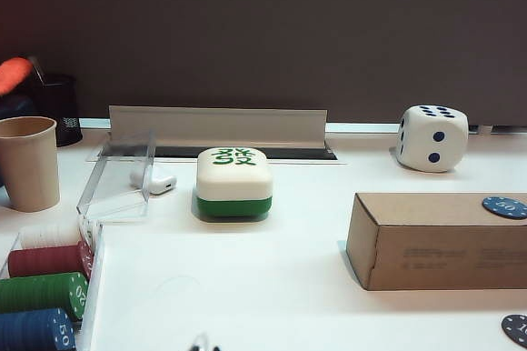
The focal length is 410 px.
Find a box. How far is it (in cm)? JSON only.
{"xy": [411, 240], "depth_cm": 35.2}
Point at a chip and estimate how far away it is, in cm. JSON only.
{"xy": [510, 208], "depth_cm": 37.1}
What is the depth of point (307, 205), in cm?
51.4
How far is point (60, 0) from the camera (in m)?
0.641
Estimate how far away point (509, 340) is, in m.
0.323
